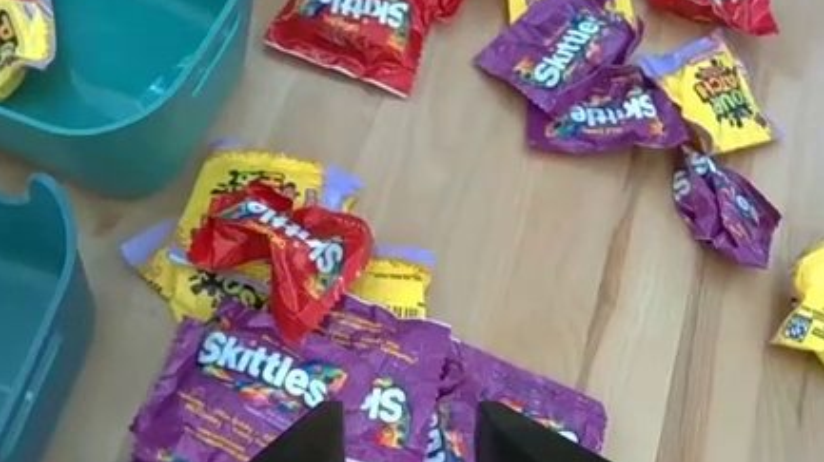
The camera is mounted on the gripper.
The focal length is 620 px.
width of the purple packet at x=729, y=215 less than 3.4 cm? Return a boolean. Answer: False
For the dark teal bin at x=155, y=33, the stationary target, which direction must the purple packet be moved horizontally in the image? Answer: left
Picture-wise, does getting the dark teal bin at x=155, y=33 to the purple packet require moving it down or up? Answer: down
